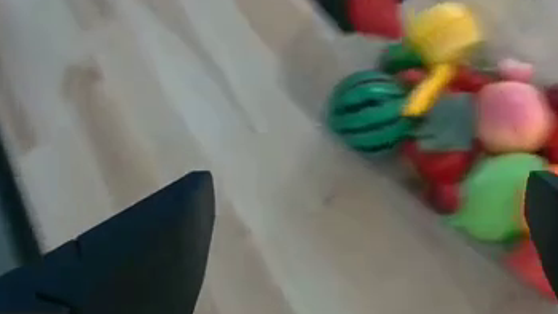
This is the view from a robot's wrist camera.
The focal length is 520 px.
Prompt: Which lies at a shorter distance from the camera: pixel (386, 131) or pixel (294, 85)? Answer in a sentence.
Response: In this photo, of pixel (386, 131) and pixel (294, 85), the one closer to the camera is pixel (386, 131).

